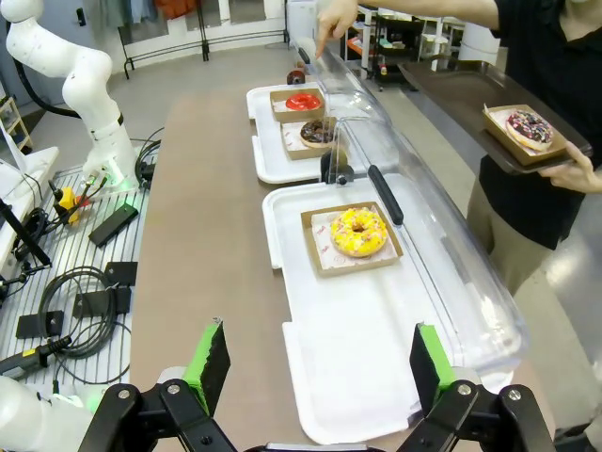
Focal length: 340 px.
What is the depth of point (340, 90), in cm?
59.2
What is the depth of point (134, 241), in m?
0.802
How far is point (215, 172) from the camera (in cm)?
73.2
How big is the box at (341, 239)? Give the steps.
Real size: about 15.1 cm
Edges: (307, 246), (393, 229)
Size in the image = sqrt((393 - 307)^2 + (246 - 229)^2) = 88 px
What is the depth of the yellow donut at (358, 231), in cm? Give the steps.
Real size: about 9.3 cm
Edges: (331, 232), (387, 232)
Size in the image = 387 - 331 = 56 px
Distance = focal length * real size / size in the image = 340 * 9.3 / 56 = 56.5 cm
